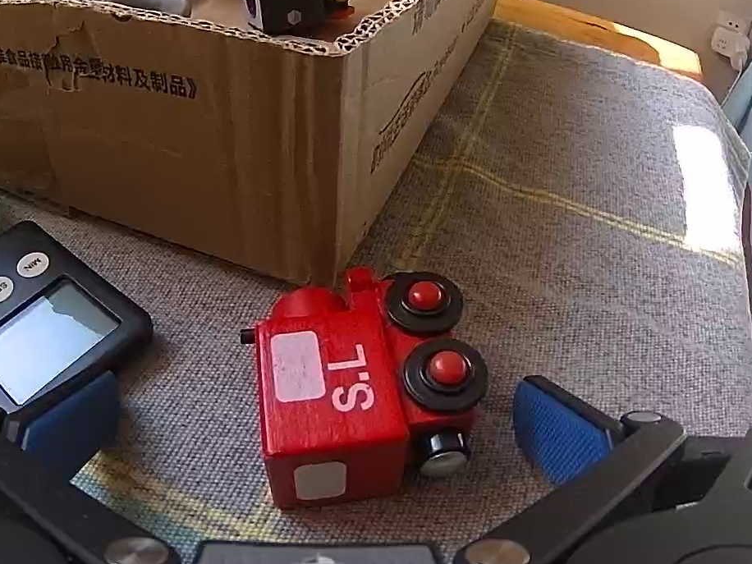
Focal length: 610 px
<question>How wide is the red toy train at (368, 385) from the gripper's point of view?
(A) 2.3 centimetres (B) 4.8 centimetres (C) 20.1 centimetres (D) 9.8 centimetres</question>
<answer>(B)</answer>
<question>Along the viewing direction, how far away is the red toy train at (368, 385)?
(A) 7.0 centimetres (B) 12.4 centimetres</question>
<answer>(B)</answer>
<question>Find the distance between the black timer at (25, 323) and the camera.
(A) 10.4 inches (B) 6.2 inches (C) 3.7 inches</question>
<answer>(B)</answer>
